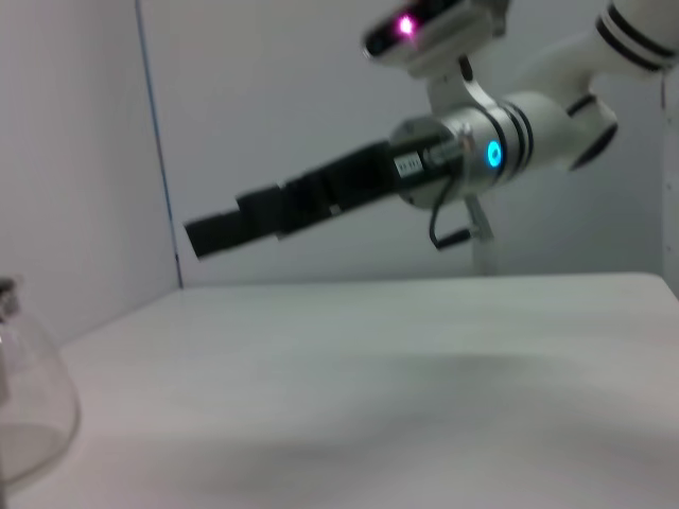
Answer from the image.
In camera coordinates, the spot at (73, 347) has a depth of 0.664 m.
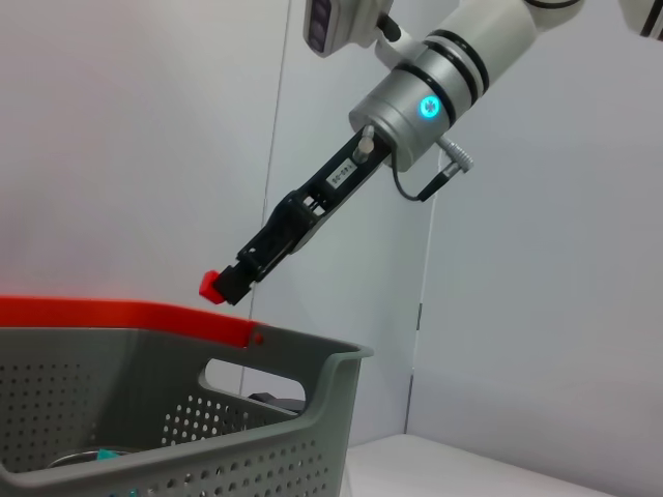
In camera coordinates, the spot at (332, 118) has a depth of 0.774 m.
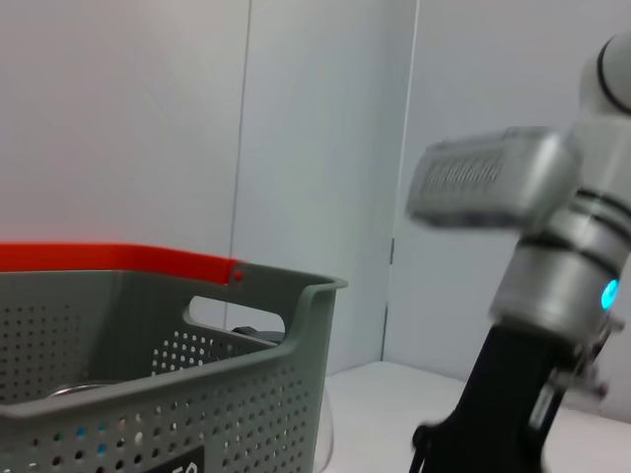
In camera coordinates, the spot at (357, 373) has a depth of 0.915 m.
